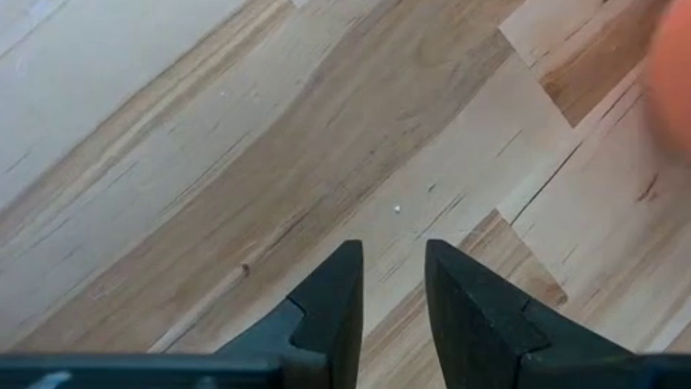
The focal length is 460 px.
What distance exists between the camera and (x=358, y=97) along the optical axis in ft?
0.458

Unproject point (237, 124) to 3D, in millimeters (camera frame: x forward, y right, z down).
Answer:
(133, -32, -20)

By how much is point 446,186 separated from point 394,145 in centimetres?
2.2

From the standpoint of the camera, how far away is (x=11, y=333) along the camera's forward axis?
0.126 m

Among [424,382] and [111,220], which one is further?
[424,382]

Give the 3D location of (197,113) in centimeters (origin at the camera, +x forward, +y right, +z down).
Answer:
(13.1, -4.2, -2.3)

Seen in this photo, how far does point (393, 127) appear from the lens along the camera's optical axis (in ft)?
0.466

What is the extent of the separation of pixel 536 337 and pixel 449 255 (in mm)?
34

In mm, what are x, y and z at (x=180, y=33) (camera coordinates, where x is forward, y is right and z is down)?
(129, -47, -46)

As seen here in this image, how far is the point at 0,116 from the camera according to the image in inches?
4.80

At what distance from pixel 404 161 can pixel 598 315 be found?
0.299ft

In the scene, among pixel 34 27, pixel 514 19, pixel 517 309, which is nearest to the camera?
pixel 517 309

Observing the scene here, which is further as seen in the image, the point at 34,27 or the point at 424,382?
the point at 424,382

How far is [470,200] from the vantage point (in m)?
0.148

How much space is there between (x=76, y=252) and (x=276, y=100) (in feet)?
0.229

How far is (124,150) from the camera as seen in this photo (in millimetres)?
128

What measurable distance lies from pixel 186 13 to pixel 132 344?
9.5 cm

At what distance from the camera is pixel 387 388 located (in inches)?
5.79

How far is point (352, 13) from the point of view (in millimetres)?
138

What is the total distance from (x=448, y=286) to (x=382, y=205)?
6.0 cm

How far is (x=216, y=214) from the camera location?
134mm

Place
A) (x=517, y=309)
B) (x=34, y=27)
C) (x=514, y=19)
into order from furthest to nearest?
(x=514, y=19)
(x=34, y=27)
(x=517, y=309)

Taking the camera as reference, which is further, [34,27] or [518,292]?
[34,27]
